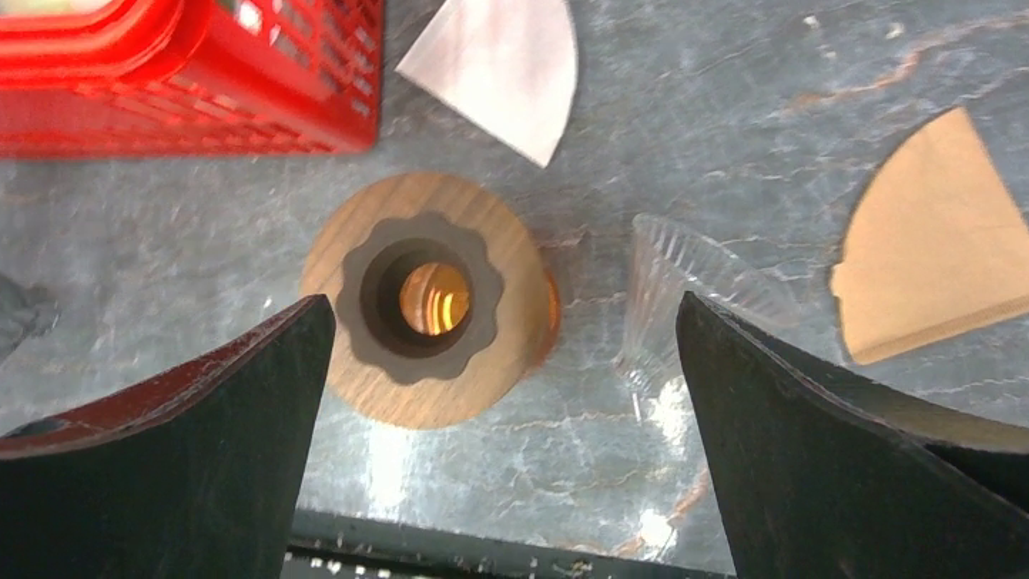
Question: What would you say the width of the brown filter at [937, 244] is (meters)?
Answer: 0.112

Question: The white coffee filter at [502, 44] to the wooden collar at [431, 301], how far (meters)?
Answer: 0.201

